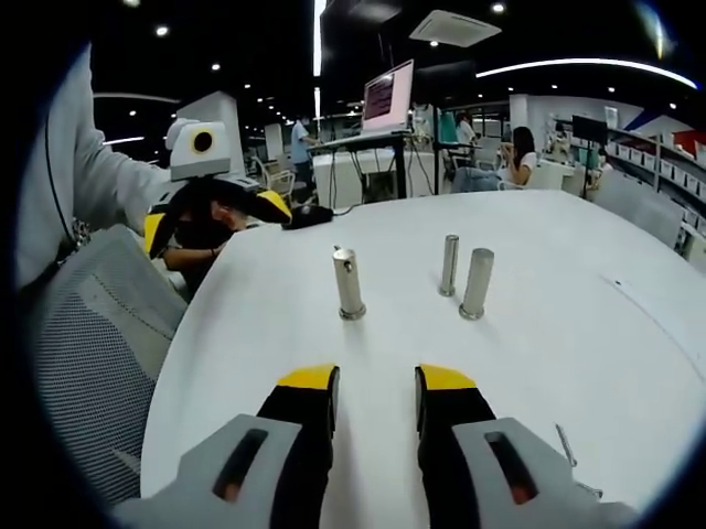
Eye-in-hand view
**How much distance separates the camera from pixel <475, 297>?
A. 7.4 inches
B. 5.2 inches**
A. 7.4 inches

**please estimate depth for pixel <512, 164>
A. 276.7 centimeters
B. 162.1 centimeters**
B. 162.1 centimeters

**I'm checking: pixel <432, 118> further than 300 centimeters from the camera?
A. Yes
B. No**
B. No

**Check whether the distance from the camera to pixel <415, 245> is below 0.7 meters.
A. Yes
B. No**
A. Yes

